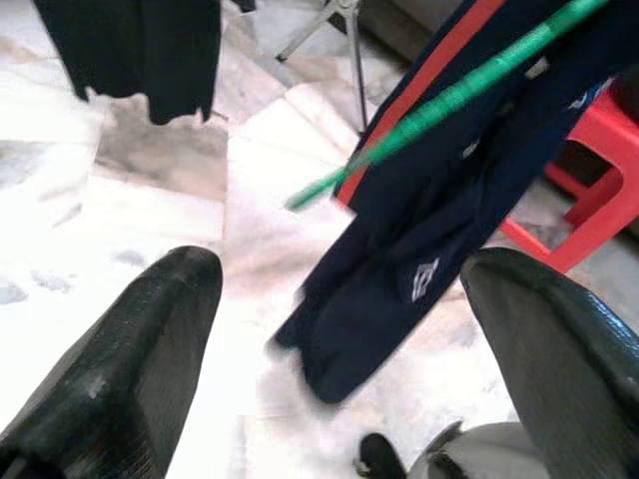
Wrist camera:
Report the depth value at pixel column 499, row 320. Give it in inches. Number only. 3.4
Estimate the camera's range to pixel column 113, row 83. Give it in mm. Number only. 832
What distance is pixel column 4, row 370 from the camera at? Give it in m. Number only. 0.672
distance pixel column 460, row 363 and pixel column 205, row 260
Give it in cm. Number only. 90.0
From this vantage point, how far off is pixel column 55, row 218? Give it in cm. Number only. 82.9
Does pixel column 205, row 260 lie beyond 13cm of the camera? no
